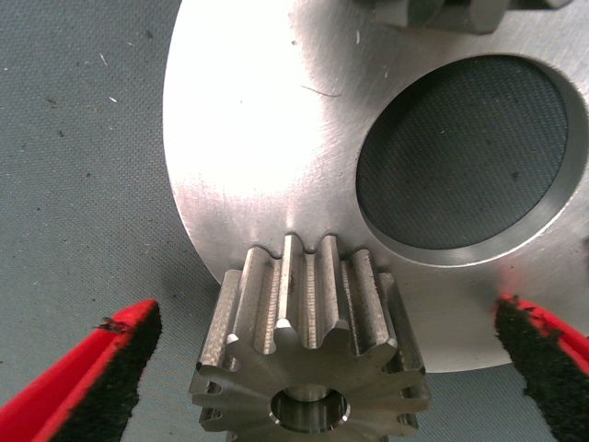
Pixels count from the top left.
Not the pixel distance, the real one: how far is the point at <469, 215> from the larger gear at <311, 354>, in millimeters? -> Approximately 54 mm
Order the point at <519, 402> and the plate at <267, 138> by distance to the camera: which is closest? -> The plate at <267, 138>
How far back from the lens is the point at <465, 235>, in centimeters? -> Approximately 9.3 cm
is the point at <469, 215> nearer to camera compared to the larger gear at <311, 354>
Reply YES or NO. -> NO
